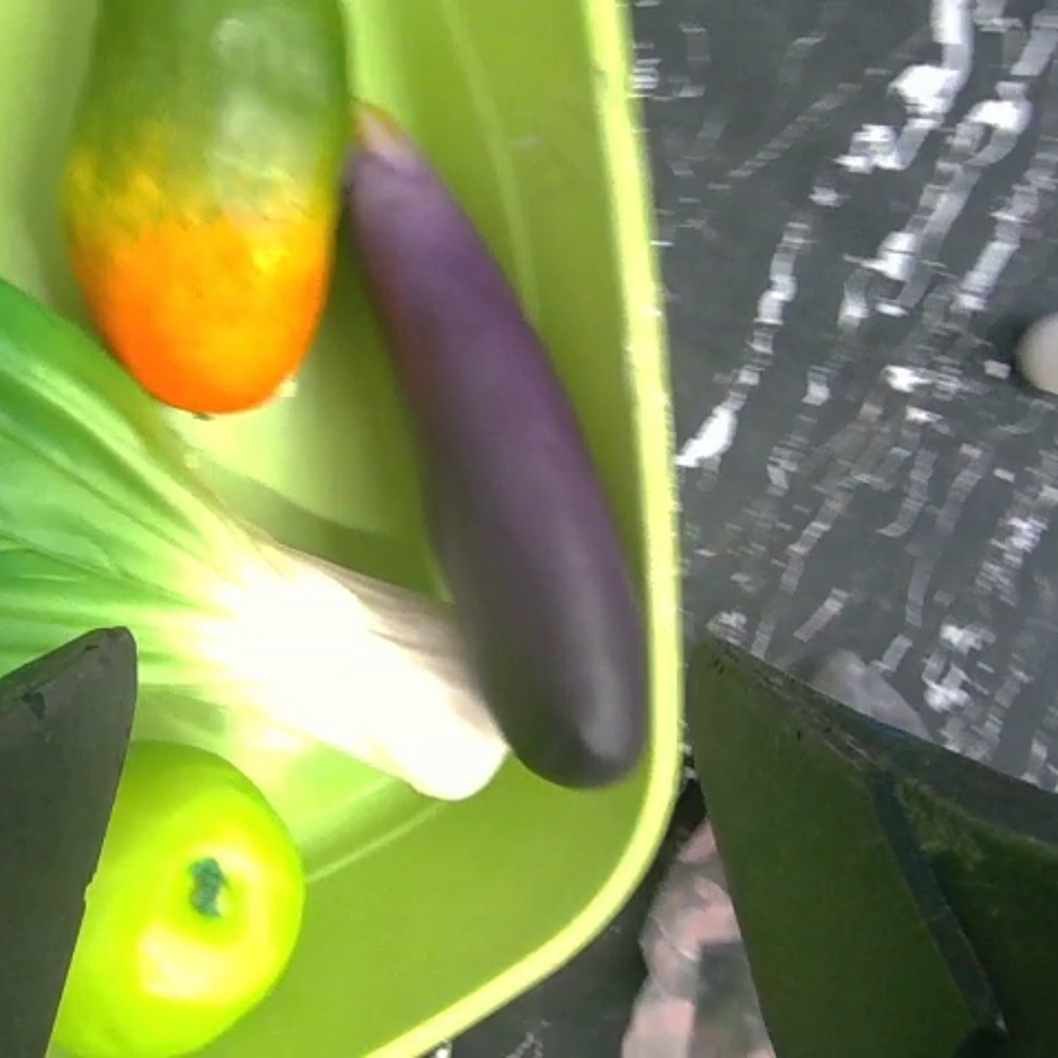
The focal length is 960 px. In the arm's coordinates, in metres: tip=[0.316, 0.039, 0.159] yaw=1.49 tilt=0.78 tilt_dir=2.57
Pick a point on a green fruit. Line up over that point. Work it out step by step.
Green fruit: at (195, 891)
Where the gripper would land: (254, 540)
Offset right in the picture ~ -0.023 m
Offset up in the picture ~ -0.077 m
Picture right, in the arm's axes = (cos(yaw), sin(yaw)) = (cos(1.49), sin(1.49)) = (0.081, 0.997)
Picture up, in the arm's axes = (-sin(yaw), cos(yaw)) = (-0.997, 0.081)
Move = offset right * picture right + offset up * picture up = -0.023 * (0.081, 0.997) + (-0.077) * (-0.997, 0.081) = (0.075, -0.029) m
Goal = tip + move = (0.316, 0.039) + (0.075, -0.029) = (0.391, 0.010) m
Length of the move = sqrt(0.075**2 + (-0.029)**2) = 0.080 m
Lined up already (within 0.02 m)? 0.080 >= 0.02, so no
